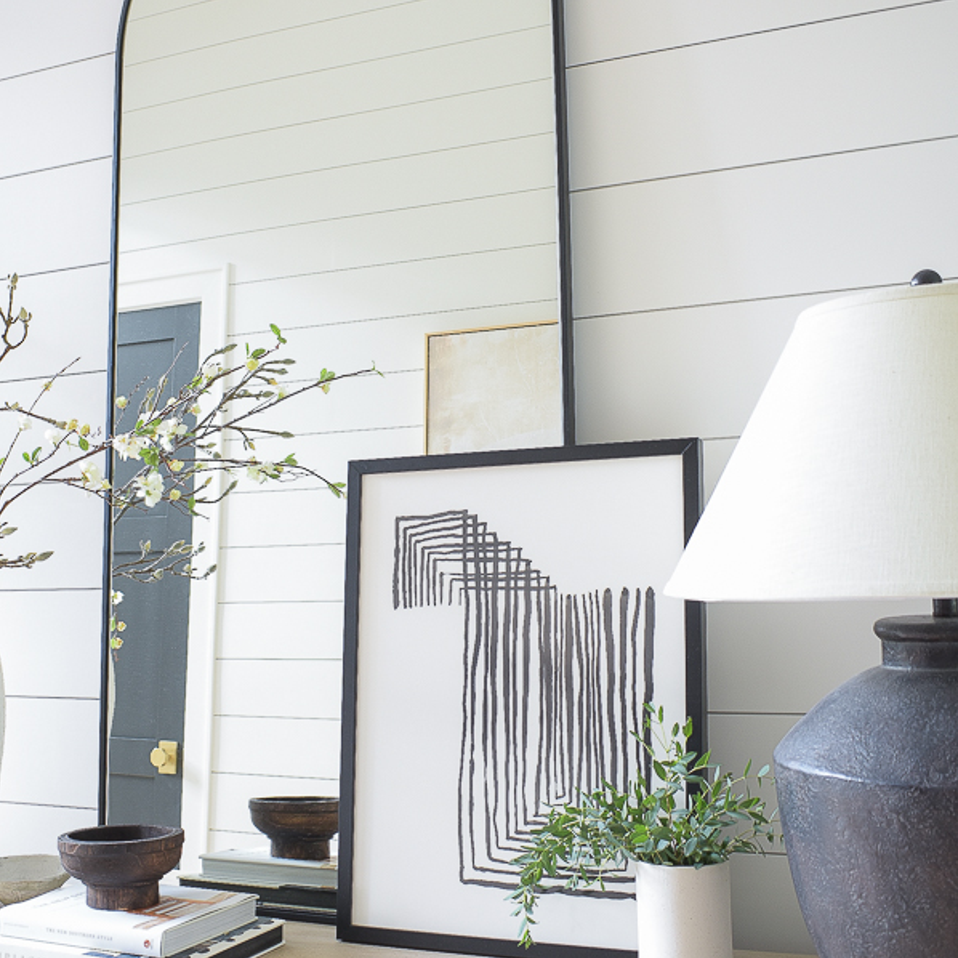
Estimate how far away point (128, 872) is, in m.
1.30
